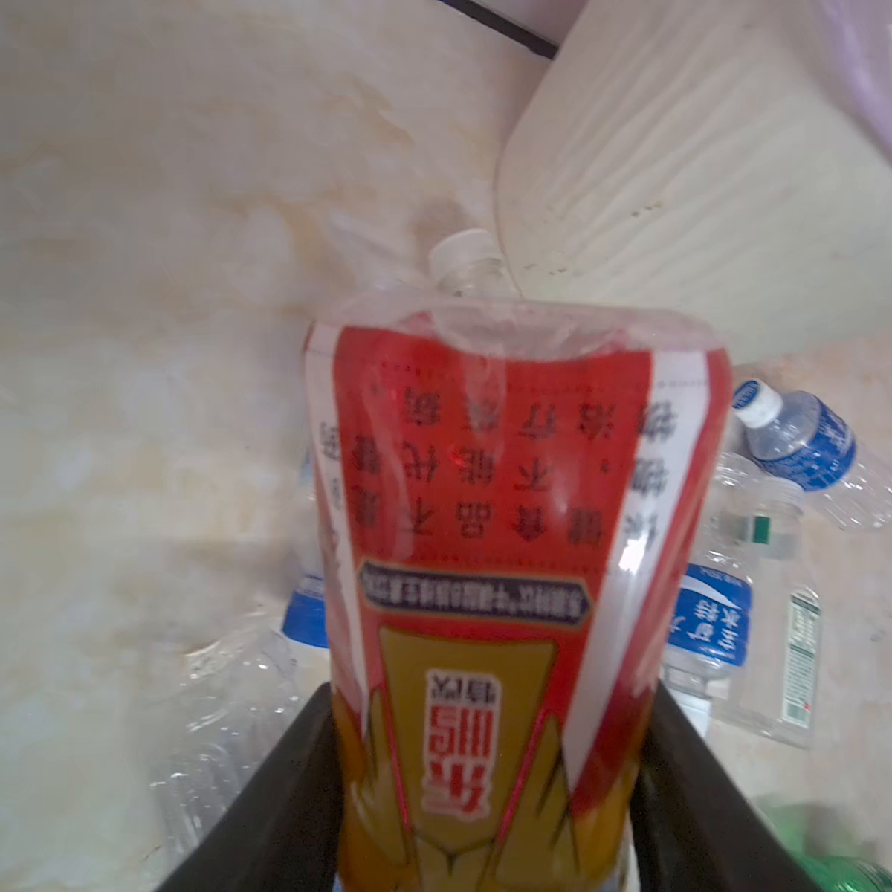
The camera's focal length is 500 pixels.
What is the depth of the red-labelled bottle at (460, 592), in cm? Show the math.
Actual span ≈ 4.3 cm
Edges: (326, 592), (676, 592)
Apparent span = 676 - 326 = 350 px
Depth = focal length × actual span / apparent span = 500 × 4.3 / 350 = 6.1 cm
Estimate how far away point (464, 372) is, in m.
0.054
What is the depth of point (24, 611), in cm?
20.6
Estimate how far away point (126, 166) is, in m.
0.249
